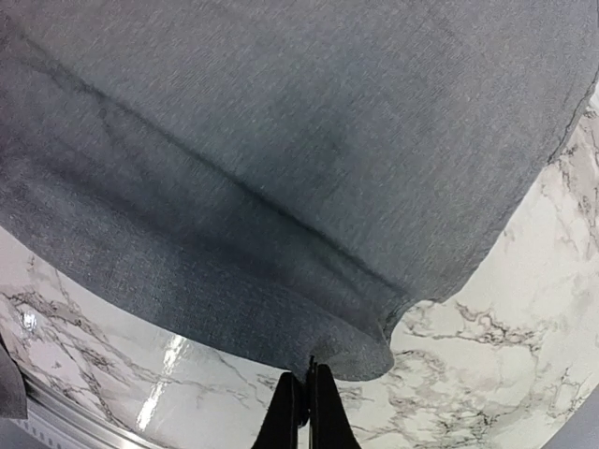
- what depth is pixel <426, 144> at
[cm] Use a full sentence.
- Pixel <426, 144> is at a depth of 13.6 centimeters.
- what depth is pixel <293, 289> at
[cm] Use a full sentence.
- Pixel <293, 289> is at a depth of 13.4 centimeters.
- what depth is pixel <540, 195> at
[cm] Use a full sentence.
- Pixel <540, 195> is at a depth of 14.8 centimeters.
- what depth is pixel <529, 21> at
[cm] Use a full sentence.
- Pixel <529, 21> is at a depth of 11.9 centimeters.
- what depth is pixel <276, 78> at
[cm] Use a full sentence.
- Pixel <276, 78> is at a depth of 12.8 centimeters.
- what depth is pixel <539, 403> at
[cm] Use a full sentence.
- Pixel <539, 403> is at a depth of 19.4 centimeters.
